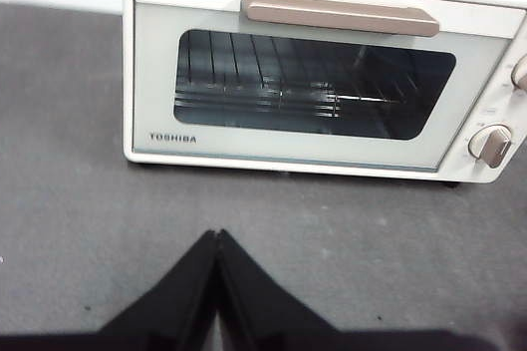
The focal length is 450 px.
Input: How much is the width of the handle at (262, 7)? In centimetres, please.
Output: Roughly 1.8 cm.
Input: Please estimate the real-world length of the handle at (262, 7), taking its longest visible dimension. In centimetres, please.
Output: I'd guess 13.5 cm.
